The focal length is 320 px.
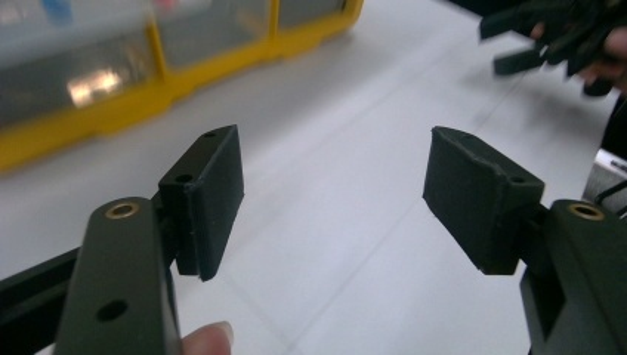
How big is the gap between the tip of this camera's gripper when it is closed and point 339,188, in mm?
147

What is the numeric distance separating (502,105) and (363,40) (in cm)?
18.5

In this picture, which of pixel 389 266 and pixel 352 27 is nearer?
pixel 389 266

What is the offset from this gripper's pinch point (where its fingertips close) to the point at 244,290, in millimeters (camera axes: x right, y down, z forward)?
(-46, 72, 85)

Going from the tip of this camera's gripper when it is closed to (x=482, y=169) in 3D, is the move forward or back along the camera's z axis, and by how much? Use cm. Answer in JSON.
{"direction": "back", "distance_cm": 2.4}

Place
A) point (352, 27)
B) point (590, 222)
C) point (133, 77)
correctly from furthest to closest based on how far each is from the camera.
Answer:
point (352, 27), point (133, 77), point (590, 222)

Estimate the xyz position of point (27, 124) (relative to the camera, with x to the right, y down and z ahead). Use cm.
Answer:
(-18.6, -3.4, 20.7)

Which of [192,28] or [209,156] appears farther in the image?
[192,28]

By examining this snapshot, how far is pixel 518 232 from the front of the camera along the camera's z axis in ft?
0.27

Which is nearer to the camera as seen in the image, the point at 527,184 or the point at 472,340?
the point at 527,184

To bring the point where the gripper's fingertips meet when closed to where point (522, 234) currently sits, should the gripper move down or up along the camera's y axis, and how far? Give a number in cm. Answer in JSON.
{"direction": "down", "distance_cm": 1.9}

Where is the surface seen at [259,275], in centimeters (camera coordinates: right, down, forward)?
(-3.4, 6.1, 19.9)

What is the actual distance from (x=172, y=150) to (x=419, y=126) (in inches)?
8.99

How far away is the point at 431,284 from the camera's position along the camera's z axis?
215 millimetres

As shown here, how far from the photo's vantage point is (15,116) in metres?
0.20

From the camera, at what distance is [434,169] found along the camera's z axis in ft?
0.35

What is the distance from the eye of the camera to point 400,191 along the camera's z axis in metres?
0.26

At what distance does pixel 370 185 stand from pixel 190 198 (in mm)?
199

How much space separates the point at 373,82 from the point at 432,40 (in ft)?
0.52

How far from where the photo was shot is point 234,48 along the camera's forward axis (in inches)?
11.88

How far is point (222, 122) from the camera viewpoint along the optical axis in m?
0.28

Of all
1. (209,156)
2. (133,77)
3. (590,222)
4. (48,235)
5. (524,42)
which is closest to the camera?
(590,222)

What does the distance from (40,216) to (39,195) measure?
1.7 cm

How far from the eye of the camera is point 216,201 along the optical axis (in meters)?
0.09

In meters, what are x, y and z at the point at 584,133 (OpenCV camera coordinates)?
(0.310, -0.050, 0.364)

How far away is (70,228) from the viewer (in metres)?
0.20

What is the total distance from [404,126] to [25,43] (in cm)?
28.9
